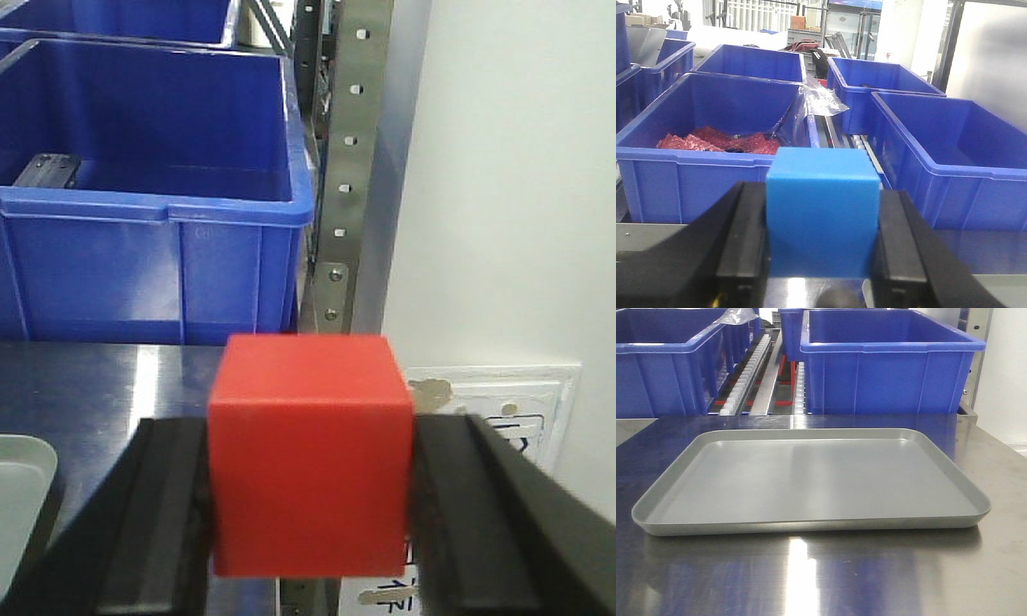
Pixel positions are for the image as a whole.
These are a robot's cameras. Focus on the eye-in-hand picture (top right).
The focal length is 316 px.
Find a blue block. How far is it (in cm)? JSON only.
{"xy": [823, 205], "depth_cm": 9.2}
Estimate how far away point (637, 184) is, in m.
0.537
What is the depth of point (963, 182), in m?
0.607
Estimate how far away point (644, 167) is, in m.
0.523
